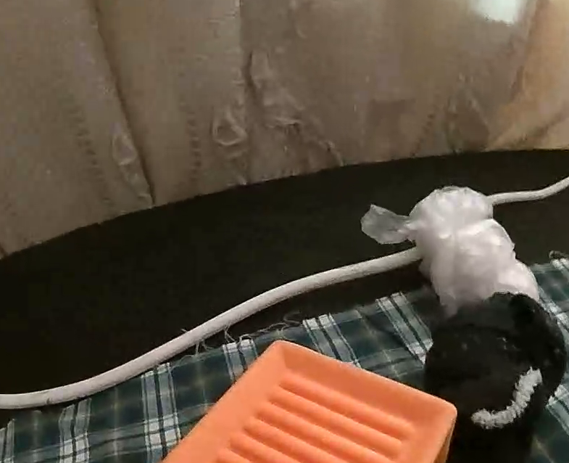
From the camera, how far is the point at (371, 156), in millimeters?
346mm from the camera.
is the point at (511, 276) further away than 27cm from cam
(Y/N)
N
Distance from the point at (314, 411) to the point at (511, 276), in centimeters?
Around 11.8cm, point to point.
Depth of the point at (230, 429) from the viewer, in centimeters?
Estimated at 9.4cm.
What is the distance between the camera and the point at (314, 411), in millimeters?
I'd say 96mm.
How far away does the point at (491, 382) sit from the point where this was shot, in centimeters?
Close to 11.0cm.
